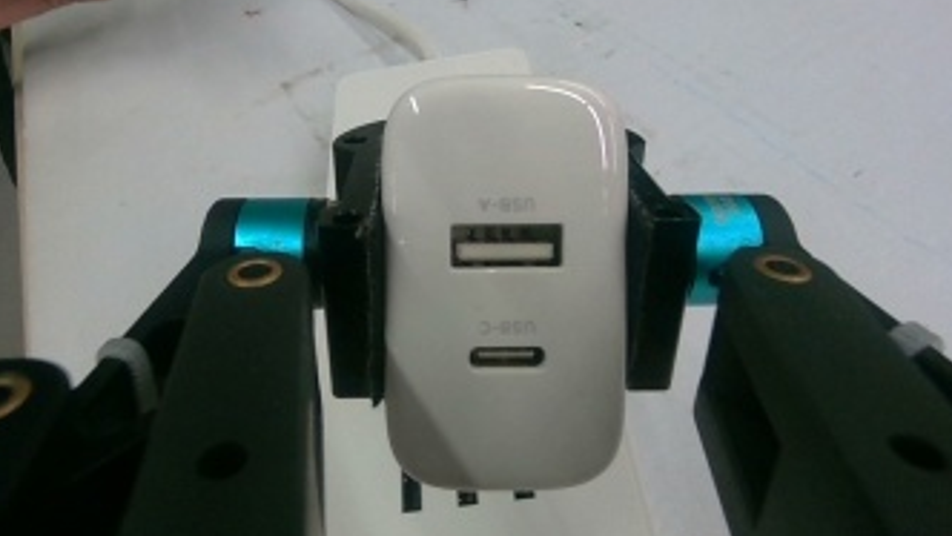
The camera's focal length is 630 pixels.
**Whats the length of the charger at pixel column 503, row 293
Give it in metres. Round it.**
Roughly 0.06 m.

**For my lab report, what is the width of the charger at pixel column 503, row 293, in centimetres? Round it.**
I'd put it at 3 cm.

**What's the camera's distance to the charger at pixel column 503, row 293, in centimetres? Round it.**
Depth: 8 cm.

